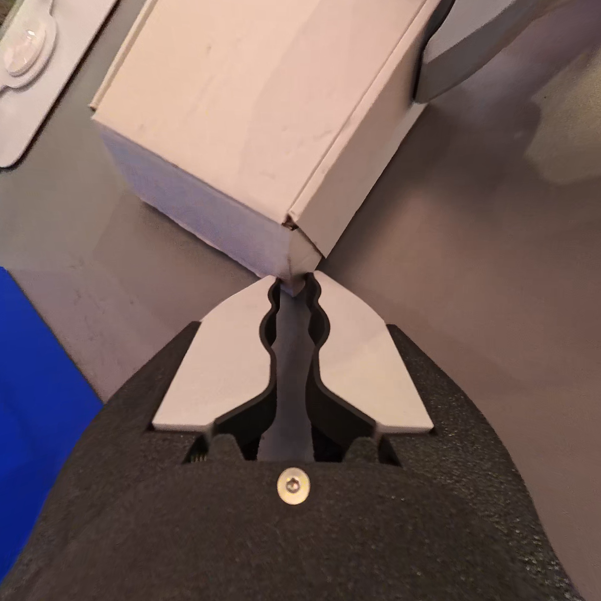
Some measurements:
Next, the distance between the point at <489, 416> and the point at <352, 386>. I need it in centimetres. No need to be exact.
9

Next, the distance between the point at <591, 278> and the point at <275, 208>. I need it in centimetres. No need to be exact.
13

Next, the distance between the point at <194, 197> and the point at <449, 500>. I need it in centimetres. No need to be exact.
15

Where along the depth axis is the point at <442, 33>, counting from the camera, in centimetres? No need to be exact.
9

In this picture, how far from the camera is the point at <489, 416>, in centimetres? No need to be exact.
12

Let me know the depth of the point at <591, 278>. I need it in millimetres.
115

